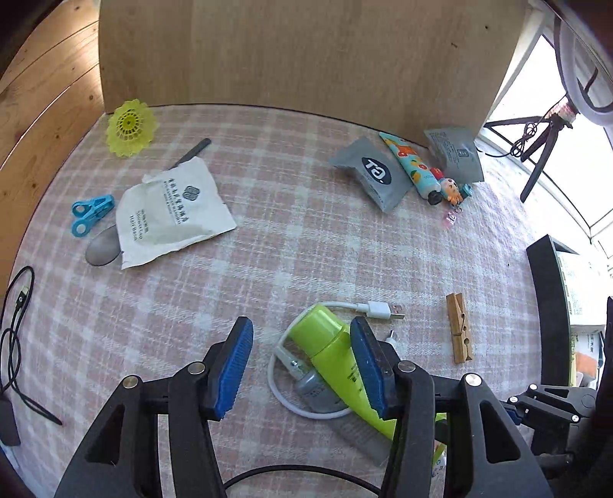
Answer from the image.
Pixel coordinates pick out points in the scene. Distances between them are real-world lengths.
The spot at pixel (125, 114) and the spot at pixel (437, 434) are 416 mm apart.
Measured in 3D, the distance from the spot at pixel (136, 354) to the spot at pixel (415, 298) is 210 mm.
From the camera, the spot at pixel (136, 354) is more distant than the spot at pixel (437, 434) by 21 mm.
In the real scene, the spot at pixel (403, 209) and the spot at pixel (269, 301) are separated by 146 mm, point to point.
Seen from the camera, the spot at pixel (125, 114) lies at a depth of 176 mm.
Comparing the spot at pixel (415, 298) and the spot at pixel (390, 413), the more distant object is the spot at pixel (415, 298).
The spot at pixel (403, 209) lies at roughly 202 mm from the camera.
